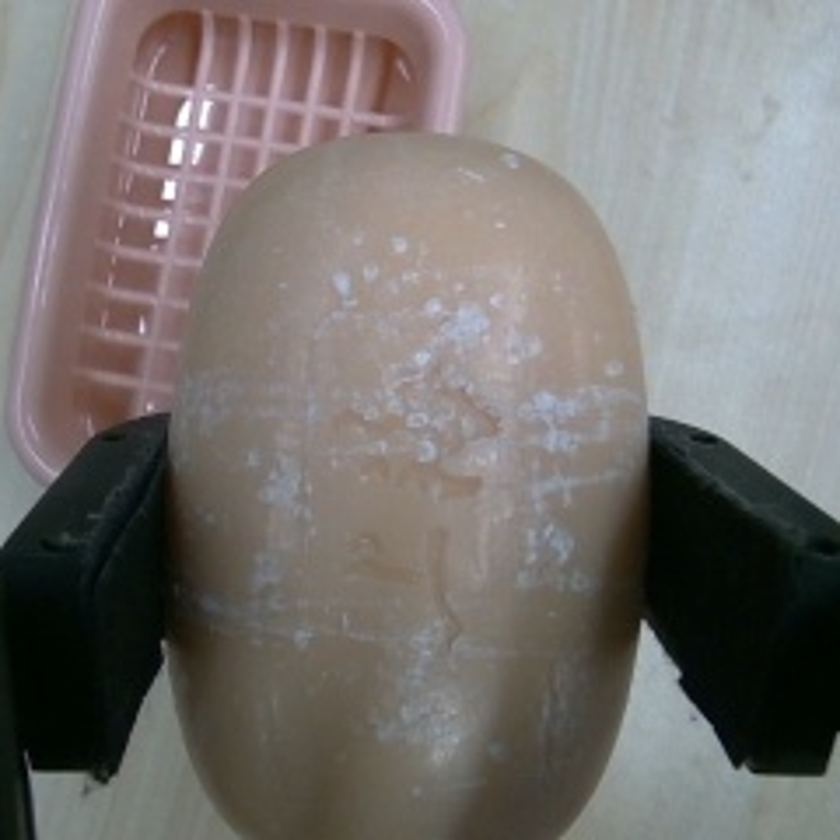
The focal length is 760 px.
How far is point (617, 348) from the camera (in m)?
0.08
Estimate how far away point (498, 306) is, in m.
0.08
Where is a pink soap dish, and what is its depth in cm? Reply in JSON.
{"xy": [211, 82], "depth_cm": 17.6}
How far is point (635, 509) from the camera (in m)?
0.08
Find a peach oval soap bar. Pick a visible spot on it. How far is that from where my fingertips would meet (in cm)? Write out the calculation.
Where the fingertips would meet: at (397, 470), depth ≈ 11.4 cm
Peach oval soap bar: at (407, 439), depth ≈ 7.4 cm
Ahead = object depth − fingertip depth = 7.4 − 11.4 = -4.0 cm
Right of the fingertips ≈ -0.2 cm
Down from the fingertips ≈ -0.6 cm
Total distance = √(ahead² + right² + down²) = √((-4.0)² + (-0.2)² + (-0.6)²) = 4.0 cm
